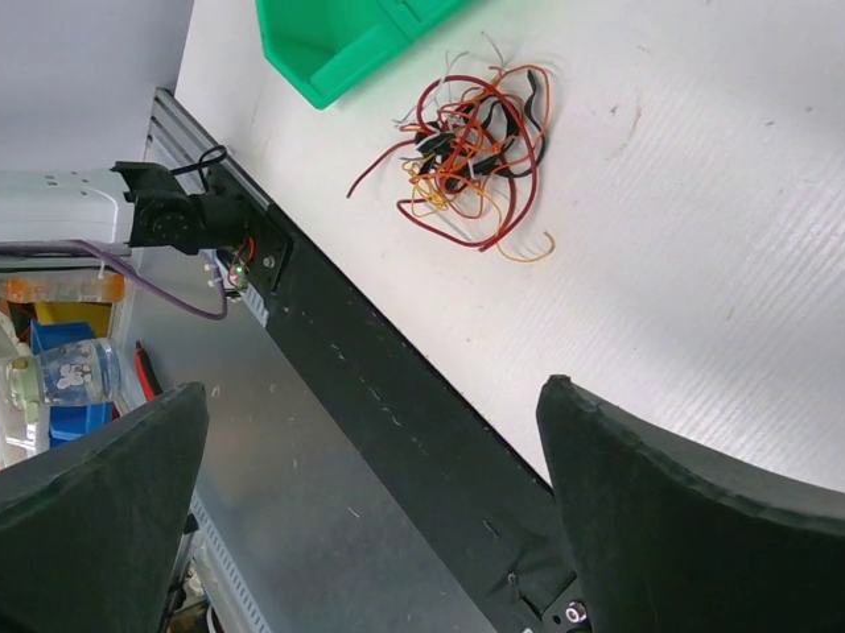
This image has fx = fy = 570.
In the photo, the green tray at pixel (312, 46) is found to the left of the gripper.
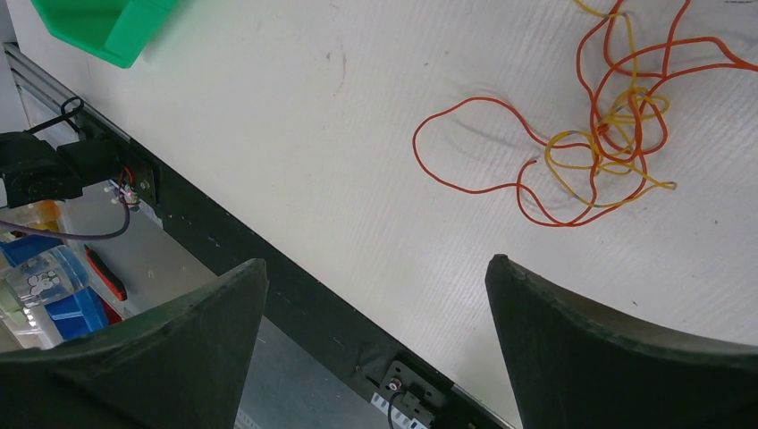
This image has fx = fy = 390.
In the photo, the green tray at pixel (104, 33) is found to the left of the gripper.
